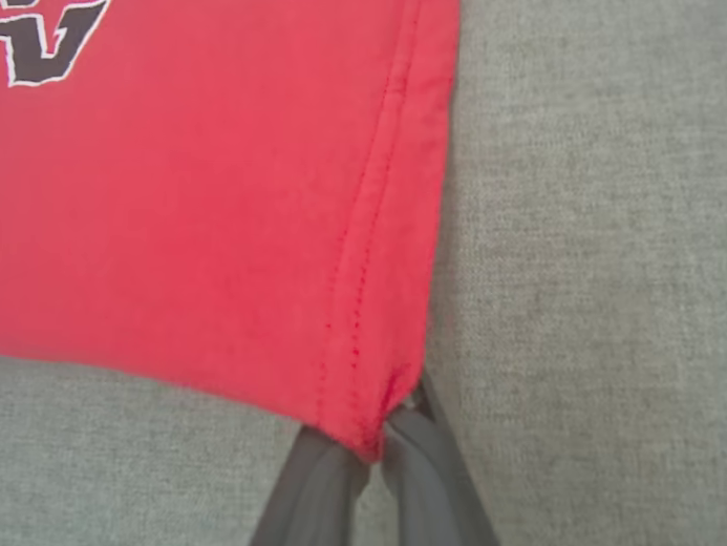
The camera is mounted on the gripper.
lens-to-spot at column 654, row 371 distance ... 0.102 meters.
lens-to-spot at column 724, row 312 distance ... 0.102 meters.
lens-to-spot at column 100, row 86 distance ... 0.189 meters.
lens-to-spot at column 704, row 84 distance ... 0.127 meters.
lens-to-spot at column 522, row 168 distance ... 0.130 meters.
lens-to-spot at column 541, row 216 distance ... 0.123 meters.
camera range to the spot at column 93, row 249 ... 0.160 meters.
